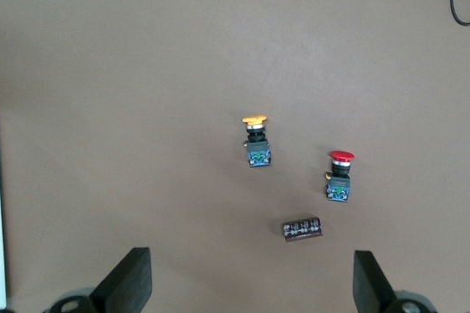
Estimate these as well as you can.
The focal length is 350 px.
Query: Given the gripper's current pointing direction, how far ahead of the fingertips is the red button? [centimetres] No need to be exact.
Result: 39 cm
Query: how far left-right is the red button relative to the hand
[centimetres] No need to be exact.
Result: 11 cm right
